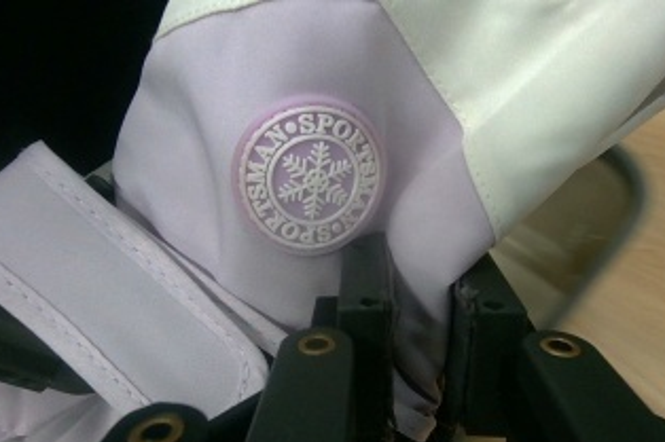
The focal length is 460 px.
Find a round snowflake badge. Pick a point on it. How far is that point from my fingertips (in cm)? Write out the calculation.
Where the fingertips would meet: pixel (401, 288), depth: about 11.2 cm
Round snowflake badge: pixel (308, 161), depth: about 8.1 cm
Forward = object depth - fingertip depth = 8.1 - 11.2 = -3.1 cm
Right of the fingertips: about -1.9 cm
Down from the fingertips: about -2.5 cm
Straight-line distance = sqrt(forward^2 + right^2 + down^2) = sqrt((-3.1)^2 + (-1.9)^2 + (-2.5)^2) = 4.4 cm
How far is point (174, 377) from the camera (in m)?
0.079
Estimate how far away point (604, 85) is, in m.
0.078
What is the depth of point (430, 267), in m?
0.086
